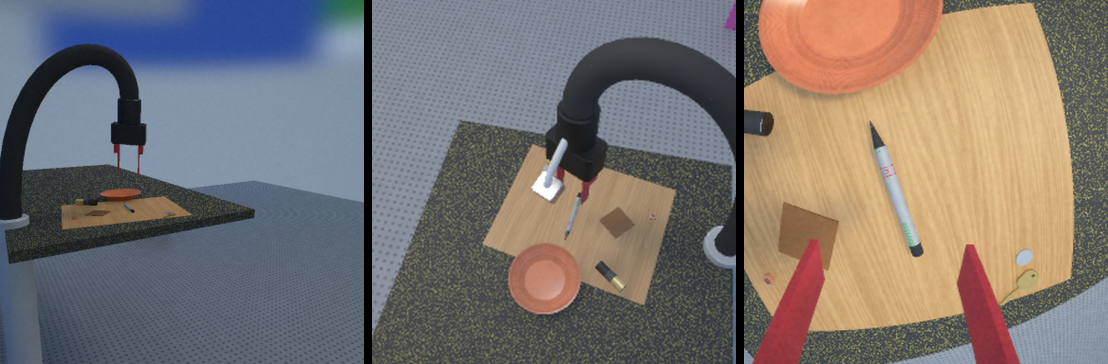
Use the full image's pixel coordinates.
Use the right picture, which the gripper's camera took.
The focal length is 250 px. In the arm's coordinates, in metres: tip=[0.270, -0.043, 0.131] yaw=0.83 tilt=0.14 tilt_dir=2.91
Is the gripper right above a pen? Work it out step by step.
Pen: at (896, 193)
Spot straight below the gripper: (902, 189)
Offset right in the picture ≈ -0.004 m
Offset up in the picture ≈ -0.001 m
Picture right, in the arm's axes = (cos(yaw), sin(yaw)) = (cos(0.83), sin(0.83)) = (0.675, 0.738)
Picture up, in the arm's axes = (-sin(yaw), cos(yaw)) = (-0.738, 0.675)
Move = offset right × picture right + offset up × picture up = -0.004 × (0.675, 0.738) + (-0.001) × (-0.738, 0.675) = (-0.002, -0.004) m
Goal = tip + move = (0.270, -0.043) + (-0.002, -0.004) = (0.268, -0.047) m
Distance to move = √((-0.002)² + (-0.004)²) = 0.004 m
Lined up (within 0.02 m)? 0.004 < 0.02, so yes
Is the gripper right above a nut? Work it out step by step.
Nut: at (770, 277)
Spot straight below the gripper: (902, 189)
Offset right in the picture ≈ -0.139 m
Offset up in the picture ≈ -0.108 m
Picture right, in the arm's axes = (cos(yaw), sin(yaw)) = (cos(0.83), sin(0.83)) = (0.675, 0.738)
Picture up, in the arm's axes = (-sin(yaw), cos(yaw)) = (-0.738, 0.675)
Move = offset right × picture right + offset up × picture up = -0.139 × (0.675, 0.738) + (-0.108) × (-0.738, 0.675) = (-0.014, -0.175) m
Goal = tip + move = (0.270, -0.043) + (-0.014, -0.175) = (0.256, -0.218) m
Distance to move = √((-0.014)² + (-0.175)²) = 0.176 m
Lined up (within 0.02 m)? 0.176 ≥ 0.02, so no
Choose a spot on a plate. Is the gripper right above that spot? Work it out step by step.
Plate: at (850, 13)
Spot straight below the gripper: (902, 189)
Offset right in the picture ≈ -0.047 m
Offset up in the picture ≈ 0.146 m
Picture right, in the arm's axes = (cos(yaw), sin(yaw)) = (cos(0.83), sin(0.83)) = (0.675, 0.738)
Picture up, in the arm's axes = (-sin(yaw), cos(yaw)) = (-0.738, 0.675)
Move = offset right × picture right + offset up × picture up = -0.047 × (0.675, 0.738) + 0.146 × (-0.738, 0.675) = (-0.139, 0.064) m
Goal = tip + move = (0.270, -0.043) + (-0.139, 0.064) = (0.131, 0.021) m
Distance to move = √((-0.139)² + 0.064²) = 0.153 m
Lined up (within 0.02 m)? 0.153 ≥ 0.02, so no
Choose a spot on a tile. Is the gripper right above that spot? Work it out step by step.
Tile: at (804, 230)
Spot straight below the gripper: (902, 189)
Offset right in the picture ≈ -0.090 m
Offset up in the picture ≈ -0.044 m
Picture right, in the arm's axes = (cos(yaw), sin(yaw)) = (cos(0.83), sin(0.83)) = (0.675, 0.738)
Picture up, in the arm's axes = (-sin(yaw), cos(yaw)) = (-0.738, 0.675)
Move = offset right × picture right + offset up × picture up = -0.090 × (0.675, 0.738) + (-0.044) × (-0.738, 0.675) = (-0.028, -0.096) m
Goal = tip + move = (0.270, -0.043) + (-0.028, -0.096) = (0.242, -0.139) m
Distance to move = √((-0.028)² + (-0.096)²) = 0.100 m
Lined up (within 0.02 m)? 0.100 ≥ 0.02, so no
